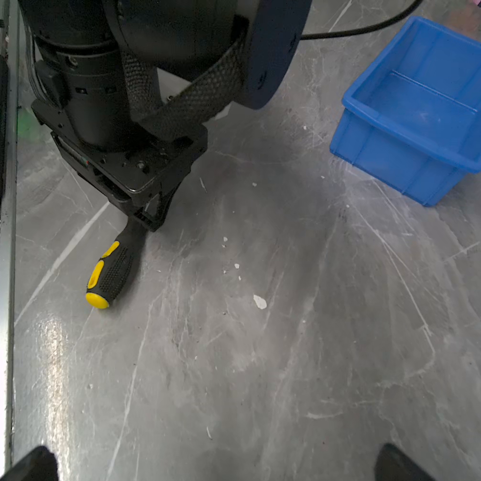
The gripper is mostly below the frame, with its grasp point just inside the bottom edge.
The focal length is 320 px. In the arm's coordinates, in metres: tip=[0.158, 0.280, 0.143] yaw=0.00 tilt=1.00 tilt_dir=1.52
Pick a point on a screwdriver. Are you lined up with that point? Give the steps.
Screwdriver: pixel (113, 269)
Spot straight below the gripper: (187, 469)
Error right in the picture ≈ -0.061 m
Error up in the picture ≈ 0.126 m
Picture right, in the arm's axes = (cos(yaw), sin(yaw)) = (cos(0.00), sin(0.00)) = (1.000, 0.000)
Picture up, in the arm's axes = (-sin(yaw), cos(yaw)) = (0.000, 1.000)
Move = error right × picture right + error up × picture up = -0.061 × (1.000, 0.000) + 0.126 × (0.000, 1.000) = (-0.061, 0.126) m
New position = tip + move = (0.158, 0.280) + (-0.061, 0.126) = (0.097, 0.406) m
Length of the move = √((-0.061)² + 0.126²) = 0.140 m
Lined up (within 0.02 m)? 0.140 ≥ 0.02, so no
